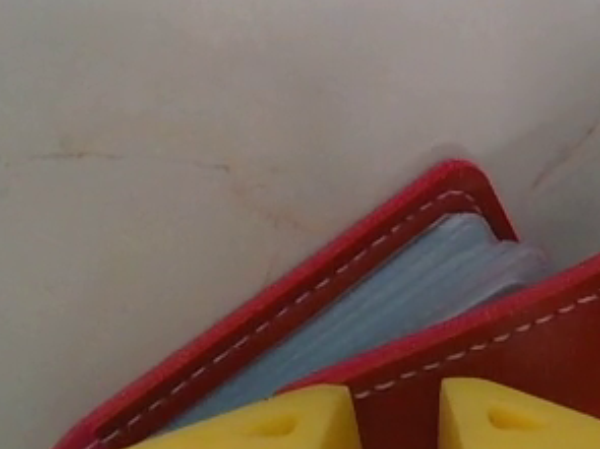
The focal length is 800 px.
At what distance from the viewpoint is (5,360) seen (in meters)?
0.096

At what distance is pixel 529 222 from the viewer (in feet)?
0.378

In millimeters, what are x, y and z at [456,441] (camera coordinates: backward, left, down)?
(-80, -15, 21)

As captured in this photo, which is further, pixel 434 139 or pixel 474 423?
pixel 434 139

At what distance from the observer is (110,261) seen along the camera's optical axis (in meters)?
0.096

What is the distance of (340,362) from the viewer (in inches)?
3.80

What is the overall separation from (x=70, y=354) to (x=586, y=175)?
7.5 cm

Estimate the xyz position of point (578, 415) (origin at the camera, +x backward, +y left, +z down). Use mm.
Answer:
(-80, -28, 19)

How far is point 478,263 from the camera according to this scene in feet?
0.343

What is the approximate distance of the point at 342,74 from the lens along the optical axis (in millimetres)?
99

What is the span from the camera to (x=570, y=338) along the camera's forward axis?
0.101m

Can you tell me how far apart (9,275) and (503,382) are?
0.059 metres

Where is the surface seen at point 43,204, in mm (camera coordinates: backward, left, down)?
(-92, 28, -2)

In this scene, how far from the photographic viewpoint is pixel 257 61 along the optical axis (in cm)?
9.5

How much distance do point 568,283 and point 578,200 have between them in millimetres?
23

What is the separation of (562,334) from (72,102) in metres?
0.065

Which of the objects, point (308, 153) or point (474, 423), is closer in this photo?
point (474, 423)

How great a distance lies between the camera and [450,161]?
107 mm
